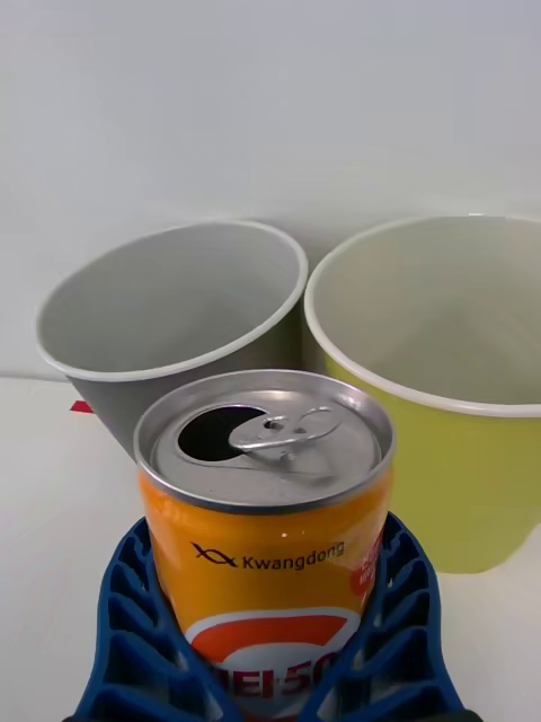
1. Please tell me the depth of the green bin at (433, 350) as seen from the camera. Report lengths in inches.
Approximately 15.7 inches.
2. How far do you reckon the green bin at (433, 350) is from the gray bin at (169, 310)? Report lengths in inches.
Approximately 10.0 inches.
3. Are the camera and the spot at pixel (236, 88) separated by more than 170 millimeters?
Yep.
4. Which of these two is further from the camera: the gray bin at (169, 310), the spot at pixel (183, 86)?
The gray bin at (169, 310).
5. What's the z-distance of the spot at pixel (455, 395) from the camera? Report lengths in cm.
Approximately 42.2 centimeters.
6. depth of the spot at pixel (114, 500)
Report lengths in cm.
Approximately 46.4 centimeters.
